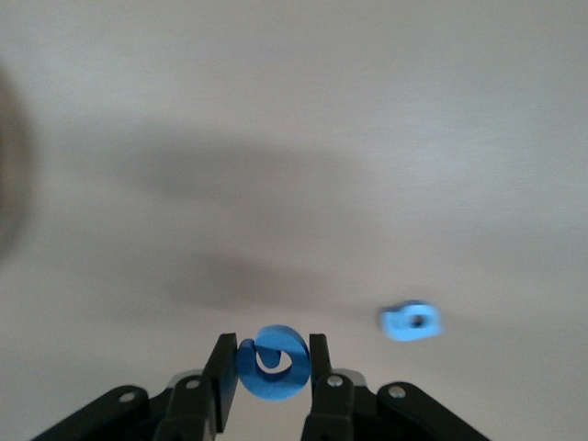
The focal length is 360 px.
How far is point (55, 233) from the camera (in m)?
0.244
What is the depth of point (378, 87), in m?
0.215
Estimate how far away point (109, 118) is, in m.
0.228
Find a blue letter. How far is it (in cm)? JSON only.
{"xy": [273, 363], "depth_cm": 15.0}
